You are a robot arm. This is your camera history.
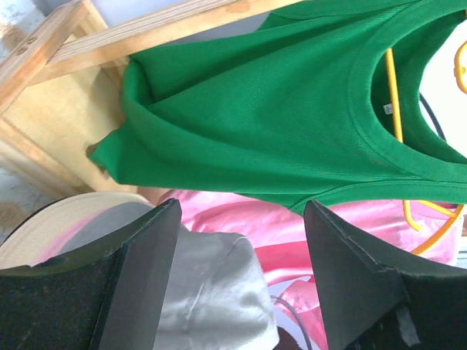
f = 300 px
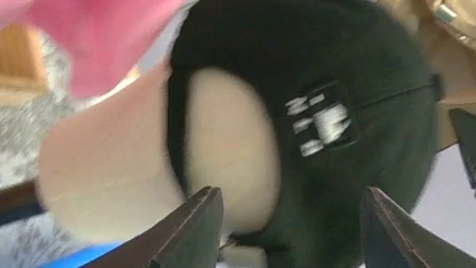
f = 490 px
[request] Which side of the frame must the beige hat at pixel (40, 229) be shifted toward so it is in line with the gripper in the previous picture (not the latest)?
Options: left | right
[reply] right
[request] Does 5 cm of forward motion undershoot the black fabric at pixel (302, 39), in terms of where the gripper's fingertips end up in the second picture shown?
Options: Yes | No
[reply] Yes
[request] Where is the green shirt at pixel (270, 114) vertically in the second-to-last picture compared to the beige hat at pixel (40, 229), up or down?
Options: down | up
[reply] up
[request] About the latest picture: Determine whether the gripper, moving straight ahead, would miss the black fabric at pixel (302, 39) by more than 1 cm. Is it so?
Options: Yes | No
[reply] Yes
